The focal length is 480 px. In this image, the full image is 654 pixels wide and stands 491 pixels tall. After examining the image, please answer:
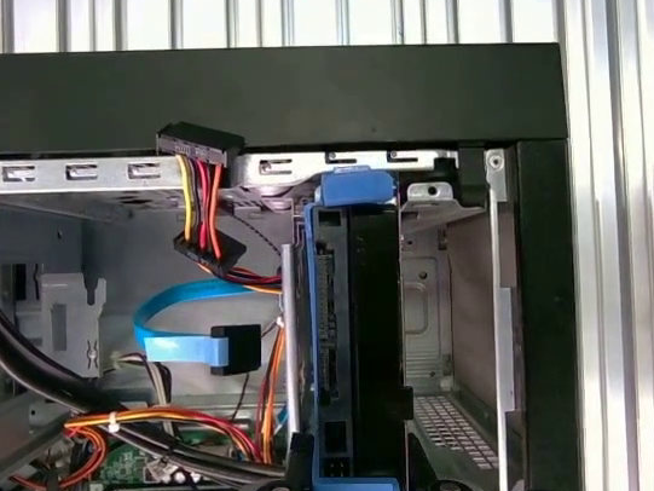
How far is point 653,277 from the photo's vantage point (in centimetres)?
34.2

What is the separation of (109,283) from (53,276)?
60 millimetres

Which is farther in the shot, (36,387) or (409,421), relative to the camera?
(36,387)

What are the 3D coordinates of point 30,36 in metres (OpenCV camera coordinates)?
(-0.213, -0.150, 0.347)

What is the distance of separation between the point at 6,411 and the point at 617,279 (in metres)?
0.393

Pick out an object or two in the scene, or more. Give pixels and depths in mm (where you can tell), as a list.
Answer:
- blue flat cable (183,339)
- disk (336,317): 131 mm

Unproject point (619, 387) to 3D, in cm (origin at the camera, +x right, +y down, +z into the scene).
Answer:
(21.4, 10.4, 34.0)

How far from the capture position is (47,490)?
272 mm

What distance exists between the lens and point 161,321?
1.110 ft

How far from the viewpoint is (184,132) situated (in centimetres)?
15.7

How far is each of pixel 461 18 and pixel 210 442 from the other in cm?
34.5

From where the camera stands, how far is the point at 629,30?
0.348 metres

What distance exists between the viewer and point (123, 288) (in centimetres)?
33.8

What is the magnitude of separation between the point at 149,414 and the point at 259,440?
62 millimetres

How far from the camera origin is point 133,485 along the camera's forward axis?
31.4 centimetres

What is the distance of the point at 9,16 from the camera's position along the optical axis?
34.8 centimetres

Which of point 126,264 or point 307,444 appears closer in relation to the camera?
point 307,444

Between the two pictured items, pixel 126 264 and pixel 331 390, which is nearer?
pixel 331 390
